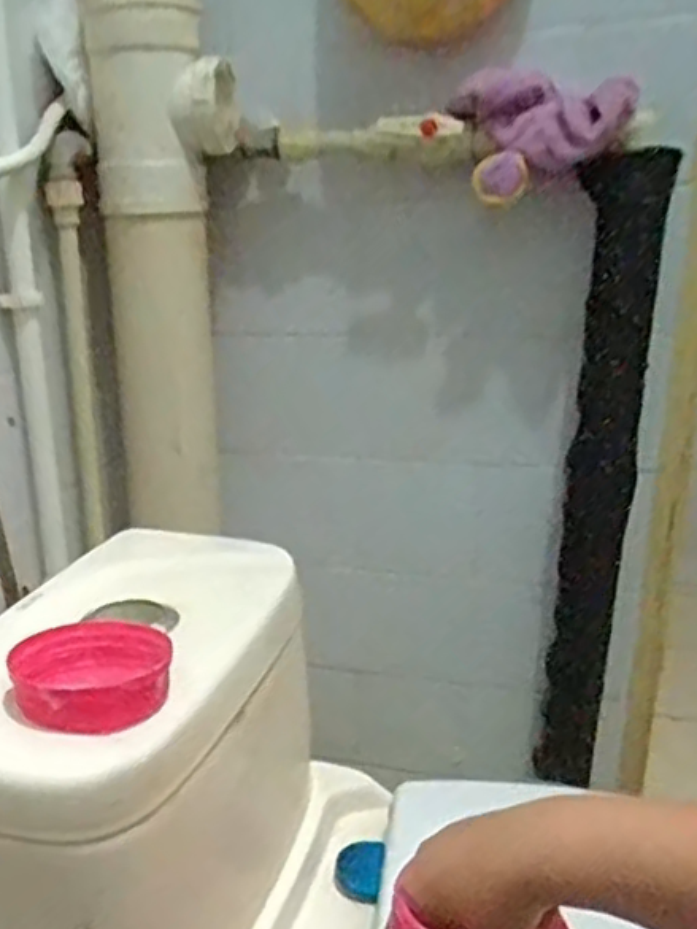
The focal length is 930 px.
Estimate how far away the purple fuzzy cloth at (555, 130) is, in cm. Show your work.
Opposite edges: (446, 110), (637, 110)
True span ~ 18.8 cm
Span in pixels = 637 - 446 = 191 px
Depth = focal length * true span / span in pixels = 930 * 18.8 / 191 = 91.5 cm
